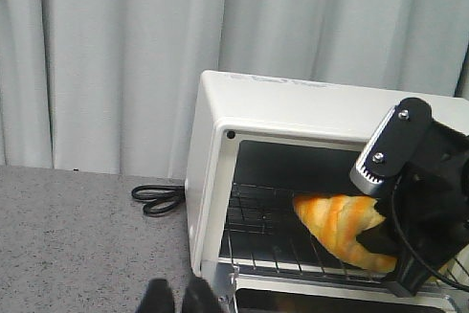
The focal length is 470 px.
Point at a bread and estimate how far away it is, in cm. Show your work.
Position in the image: (336, 217)
Endpoints: (344, 195), (344, 261)
Size in pixels = 261 - 195 = 66 px
Physical size ≈ 7.0 cm
Depth = focal length × physical size / size in pixels = 470 × 7.0 / 66 = 49.8 cm
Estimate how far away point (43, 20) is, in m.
0.659
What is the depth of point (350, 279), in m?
0.504
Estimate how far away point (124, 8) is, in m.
0.663
